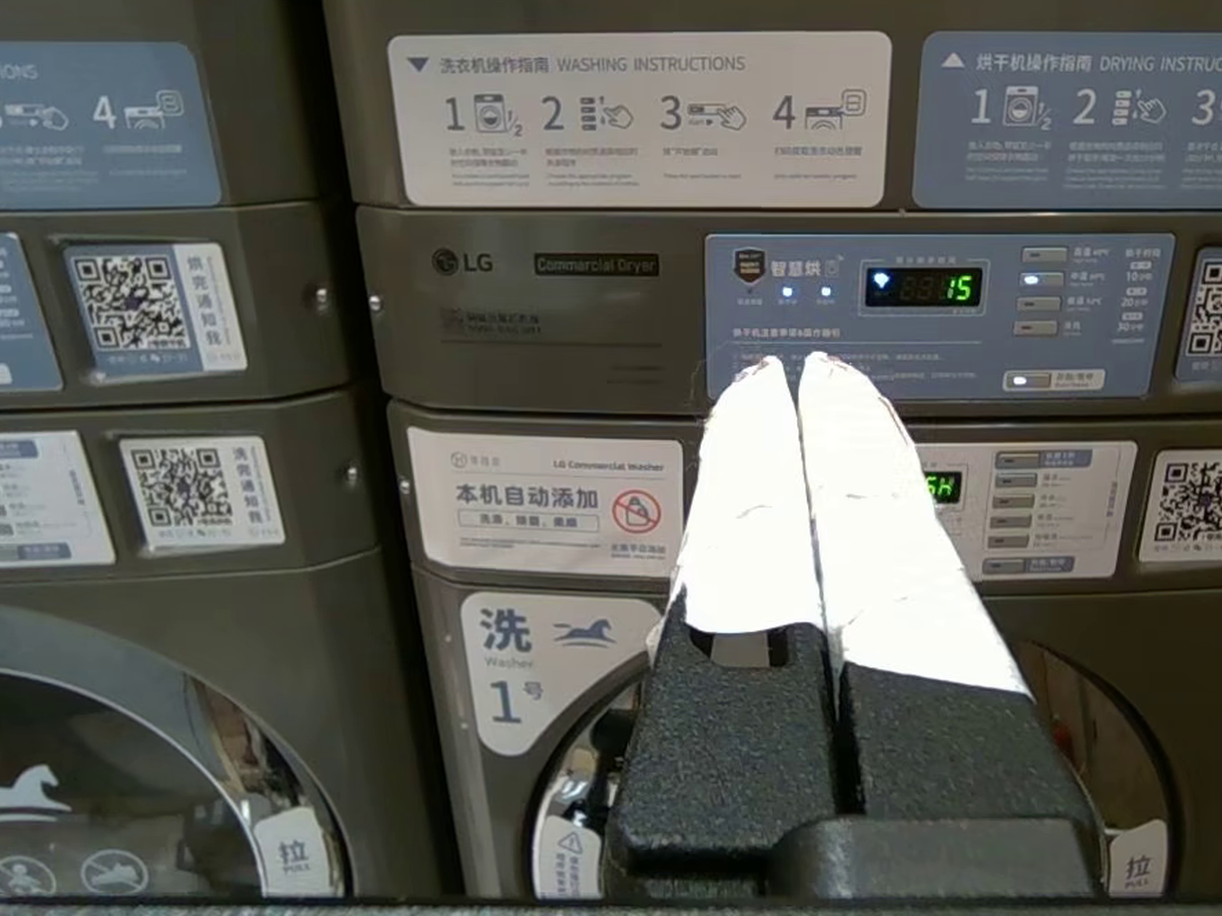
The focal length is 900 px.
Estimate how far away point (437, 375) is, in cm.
58.8
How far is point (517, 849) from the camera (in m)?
0.748
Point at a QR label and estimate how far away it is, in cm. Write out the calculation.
Pixel: (199, 476)
Opposite edges: (134, 495), (273, 489)
Span in the image = sqrt((273 - 134)^2 + (495 - 489)^2) = 139 px
True span ≈ 9.6 cm
Depth = focal length * true span / span in the image = 900 * 9.6 / 139 = 62.2 cm
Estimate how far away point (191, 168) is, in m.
0.551
